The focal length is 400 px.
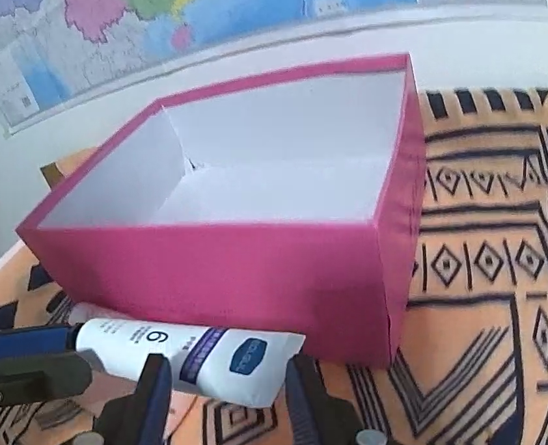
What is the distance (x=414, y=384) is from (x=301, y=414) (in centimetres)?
13.5

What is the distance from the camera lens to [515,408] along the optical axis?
16.4 centimetres

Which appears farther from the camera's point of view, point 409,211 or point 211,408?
point 409,211

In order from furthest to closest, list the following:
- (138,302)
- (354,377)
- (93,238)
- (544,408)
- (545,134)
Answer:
1. (545,134)
2. (138,302)
3. (93,238)
4. (354,377)
5. (544,408)

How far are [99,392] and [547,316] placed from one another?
292mm

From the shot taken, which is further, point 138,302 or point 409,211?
point 138,302

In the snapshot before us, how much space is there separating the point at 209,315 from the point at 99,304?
12.1 cm

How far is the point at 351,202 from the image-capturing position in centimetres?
35.0

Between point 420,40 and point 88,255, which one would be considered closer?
point 88,255

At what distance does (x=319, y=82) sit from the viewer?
1.203 feet

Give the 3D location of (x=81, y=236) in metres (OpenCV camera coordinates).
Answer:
(-0.126, 0.007, 0.241)

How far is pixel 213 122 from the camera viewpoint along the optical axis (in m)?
0.441

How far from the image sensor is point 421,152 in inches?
12.55

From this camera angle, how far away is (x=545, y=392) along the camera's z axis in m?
0.163

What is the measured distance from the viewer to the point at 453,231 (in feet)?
0.950

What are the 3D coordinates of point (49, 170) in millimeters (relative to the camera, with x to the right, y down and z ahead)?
(-400, -103, 638)

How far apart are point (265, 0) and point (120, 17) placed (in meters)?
0.205

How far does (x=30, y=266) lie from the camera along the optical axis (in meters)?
0.455

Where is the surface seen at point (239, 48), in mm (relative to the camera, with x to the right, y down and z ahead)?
(-35, -201, 429)

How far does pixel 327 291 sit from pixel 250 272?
0.131 ft

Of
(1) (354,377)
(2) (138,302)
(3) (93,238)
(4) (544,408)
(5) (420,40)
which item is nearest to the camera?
(4) (544,408)

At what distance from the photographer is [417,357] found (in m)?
0.213

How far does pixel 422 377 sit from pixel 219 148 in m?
0.347
